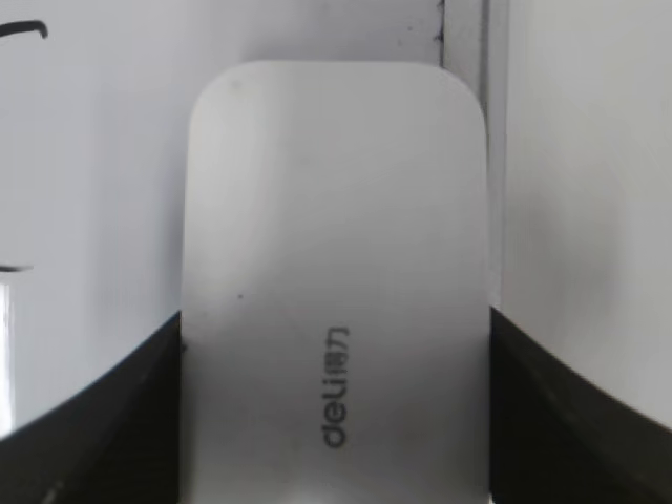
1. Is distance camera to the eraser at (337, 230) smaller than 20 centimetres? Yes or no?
yes
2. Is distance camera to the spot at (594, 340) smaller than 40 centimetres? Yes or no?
yes
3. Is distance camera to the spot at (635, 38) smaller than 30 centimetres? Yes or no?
yes
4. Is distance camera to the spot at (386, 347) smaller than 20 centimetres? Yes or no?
yes
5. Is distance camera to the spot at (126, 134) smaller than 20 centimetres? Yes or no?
yes
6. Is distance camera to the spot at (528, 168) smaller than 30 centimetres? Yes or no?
yes
